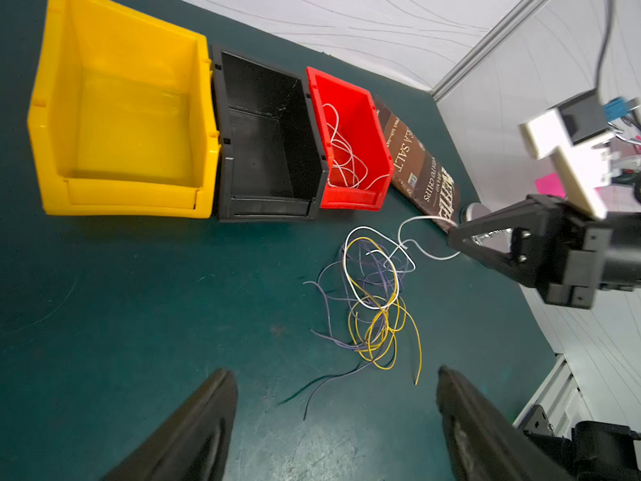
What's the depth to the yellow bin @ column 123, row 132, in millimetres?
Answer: 282 mm
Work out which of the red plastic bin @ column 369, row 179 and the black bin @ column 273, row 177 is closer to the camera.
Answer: the black bin
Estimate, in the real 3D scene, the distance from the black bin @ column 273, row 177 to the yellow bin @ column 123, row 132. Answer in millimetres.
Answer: 163 mm
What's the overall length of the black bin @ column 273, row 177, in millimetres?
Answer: 179 mm
